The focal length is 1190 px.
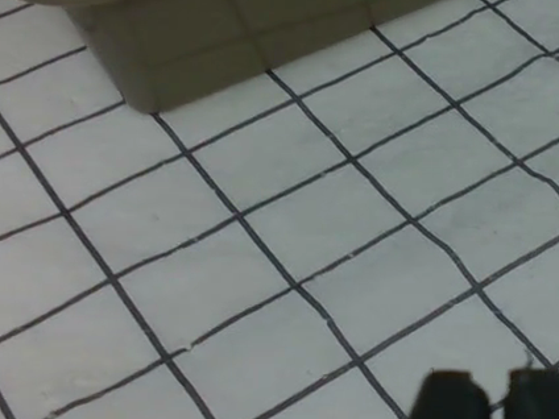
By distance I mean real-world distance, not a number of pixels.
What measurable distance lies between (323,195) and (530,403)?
0.338 metres

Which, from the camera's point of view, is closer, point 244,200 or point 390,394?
point 390,394

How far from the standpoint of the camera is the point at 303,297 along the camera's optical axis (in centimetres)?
41.3

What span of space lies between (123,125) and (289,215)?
0.083m

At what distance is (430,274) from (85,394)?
120 millimetres

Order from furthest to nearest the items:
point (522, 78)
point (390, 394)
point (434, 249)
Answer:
point (522, 78)
point (434, 249)
point (390, 394)

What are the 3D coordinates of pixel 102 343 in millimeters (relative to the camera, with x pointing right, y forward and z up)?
(-58, 412, -44)

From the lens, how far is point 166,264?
0.431 m

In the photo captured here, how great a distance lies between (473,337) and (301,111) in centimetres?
12.8

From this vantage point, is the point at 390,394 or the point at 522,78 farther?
the point at 522,78

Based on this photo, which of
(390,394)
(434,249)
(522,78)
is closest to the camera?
(390,394)

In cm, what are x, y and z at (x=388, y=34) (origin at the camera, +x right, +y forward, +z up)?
(4.5, 50.0, 7.4)

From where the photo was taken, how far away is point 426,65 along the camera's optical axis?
483 mm

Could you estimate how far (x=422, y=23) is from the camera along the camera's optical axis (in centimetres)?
50.1

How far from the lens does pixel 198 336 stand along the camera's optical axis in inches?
16.09

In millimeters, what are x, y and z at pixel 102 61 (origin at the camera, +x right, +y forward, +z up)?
(-65, 458, 56)

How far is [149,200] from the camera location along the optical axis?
452mm

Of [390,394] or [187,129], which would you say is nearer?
[390,394]

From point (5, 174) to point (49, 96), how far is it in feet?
0.141

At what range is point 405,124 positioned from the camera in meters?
0.463

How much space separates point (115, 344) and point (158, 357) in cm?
1.6

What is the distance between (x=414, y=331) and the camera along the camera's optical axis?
398mm

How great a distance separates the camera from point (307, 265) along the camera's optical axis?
0.423 m
